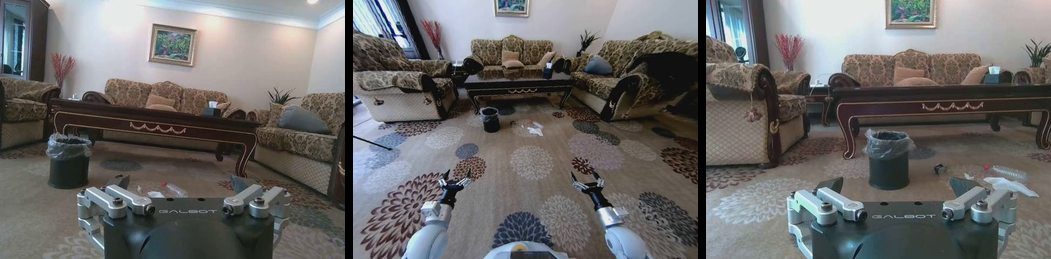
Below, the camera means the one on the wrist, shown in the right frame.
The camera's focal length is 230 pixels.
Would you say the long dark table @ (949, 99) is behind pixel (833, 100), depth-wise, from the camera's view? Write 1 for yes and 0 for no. 0
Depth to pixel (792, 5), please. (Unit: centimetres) 345.6
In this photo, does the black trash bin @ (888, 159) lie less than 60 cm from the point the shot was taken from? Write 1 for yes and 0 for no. 0
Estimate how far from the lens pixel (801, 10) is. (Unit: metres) 3.474
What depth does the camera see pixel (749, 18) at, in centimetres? 308.0
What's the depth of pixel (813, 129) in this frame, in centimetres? 284.7
